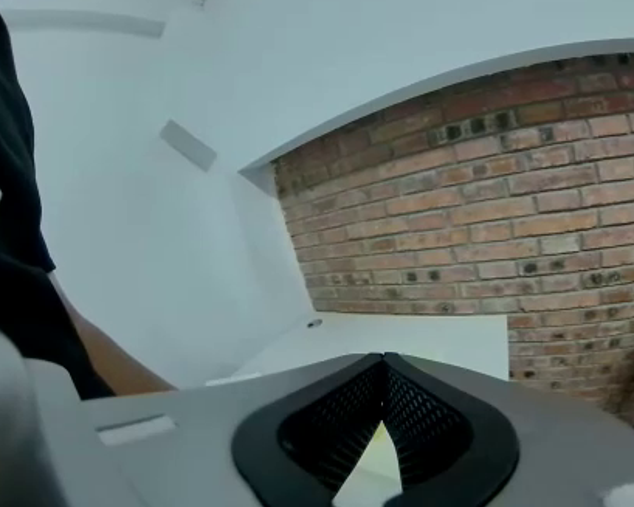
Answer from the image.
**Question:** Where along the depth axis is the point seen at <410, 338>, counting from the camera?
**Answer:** I'd estimate 65.5 centimetres.

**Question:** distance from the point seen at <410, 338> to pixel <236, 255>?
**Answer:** Best guess: 67.8 centimetres.

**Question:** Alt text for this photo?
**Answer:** Tilted gripper view of a room with a brick wall

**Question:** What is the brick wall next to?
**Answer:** The brick wall is next to a plain white wall.

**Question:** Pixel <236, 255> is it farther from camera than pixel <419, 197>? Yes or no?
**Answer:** Yes

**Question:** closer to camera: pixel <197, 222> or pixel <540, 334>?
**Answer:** Pixel <540, 334>, it seems.

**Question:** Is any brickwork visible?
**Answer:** Yes, a brick wall.

